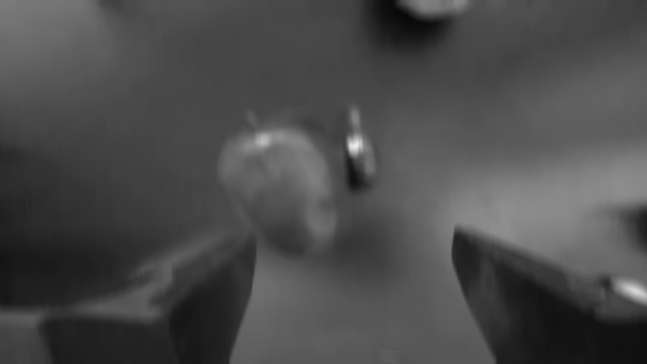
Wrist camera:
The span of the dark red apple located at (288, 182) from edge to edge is 6.2 cm.
